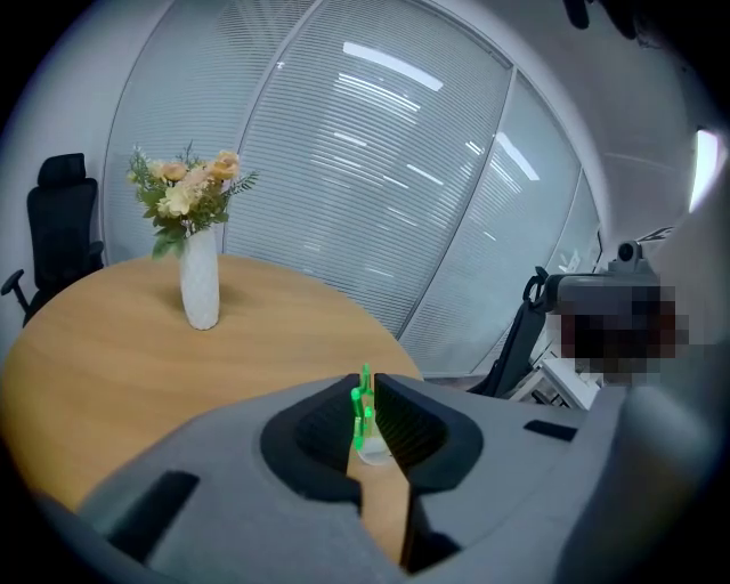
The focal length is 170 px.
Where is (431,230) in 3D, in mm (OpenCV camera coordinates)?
(330, -299, 803)

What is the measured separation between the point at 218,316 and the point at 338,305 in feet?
1.135

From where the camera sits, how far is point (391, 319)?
40.11 inches

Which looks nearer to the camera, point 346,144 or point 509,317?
point 346,144

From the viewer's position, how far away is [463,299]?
1035mm

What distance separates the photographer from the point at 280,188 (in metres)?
0.614

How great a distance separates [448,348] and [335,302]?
1.088 m

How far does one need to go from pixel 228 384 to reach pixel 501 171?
4.420ft

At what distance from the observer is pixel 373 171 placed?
64.3 centimetres

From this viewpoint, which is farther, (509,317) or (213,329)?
(509,317)

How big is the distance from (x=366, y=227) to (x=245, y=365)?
0.684m

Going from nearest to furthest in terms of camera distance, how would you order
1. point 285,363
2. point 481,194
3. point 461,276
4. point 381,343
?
point 285,363 → point 381,343 → point 481,194 → point 461,276

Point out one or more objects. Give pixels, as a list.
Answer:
- cup (372, 453)
- stick (358, 400)

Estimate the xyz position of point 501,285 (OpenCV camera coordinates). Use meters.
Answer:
(0.971, -0.035, 1.047)

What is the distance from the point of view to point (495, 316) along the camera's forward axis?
3.877 feet

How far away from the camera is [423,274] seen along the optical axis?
90.9 cm

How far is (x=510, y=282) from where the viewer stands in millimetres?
1052

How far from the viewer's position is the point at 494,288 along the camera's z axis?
1042 mm
